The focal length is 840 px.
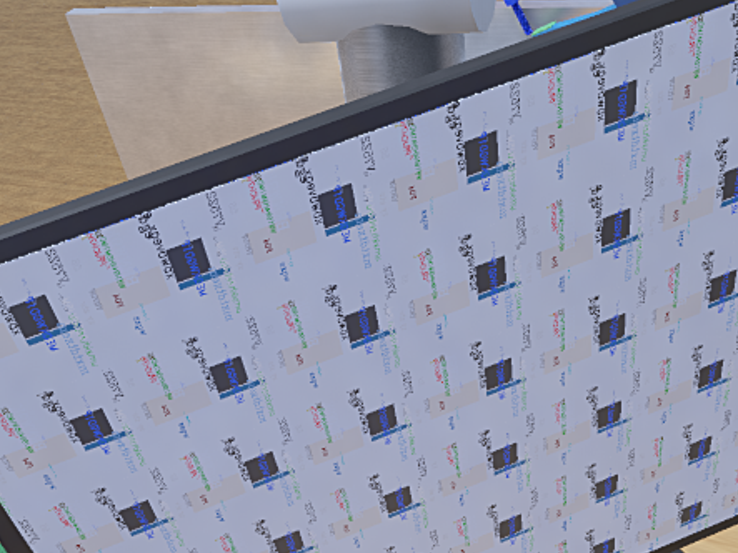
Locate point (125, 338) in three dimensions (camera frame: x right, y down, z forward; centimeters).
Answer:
(-8.4, 2.1, 28.1)

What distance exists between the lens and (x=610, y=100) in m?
0.307

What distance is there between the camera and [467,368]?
1.160 feet

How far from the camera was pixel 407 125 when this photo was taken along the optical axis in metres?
0.280

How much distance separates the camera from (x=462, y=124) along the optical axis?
0.945ft

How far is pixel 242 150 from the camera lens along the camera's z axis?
0.262 m

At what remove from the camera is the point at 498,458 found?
1.294 ft

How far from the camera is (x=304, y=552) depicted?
1.243ft

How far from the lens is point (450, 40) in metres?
0.477

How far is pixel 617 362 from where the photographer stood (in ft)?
1.272
